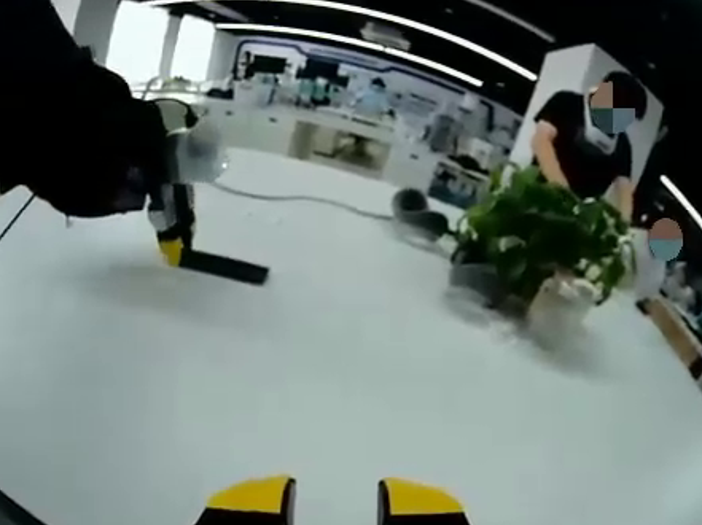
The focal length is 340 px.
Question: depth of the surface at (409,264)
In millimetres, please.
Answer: That's 629 millimetres.

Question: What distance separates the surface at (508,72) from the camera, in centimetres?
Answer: Around 420.5 centimetres.

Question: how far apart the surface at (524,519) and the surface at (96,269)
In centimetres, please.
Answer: The distance is about 59.8 centimetres.

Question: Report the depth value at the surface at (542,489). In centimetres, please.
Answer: 26.1 centimetres or so.

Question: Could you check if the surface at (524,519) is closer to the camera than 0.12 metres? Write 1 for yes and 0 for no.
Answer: 0

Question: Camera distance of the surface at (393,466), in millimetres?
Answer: I'd estimate 257 millimetres.

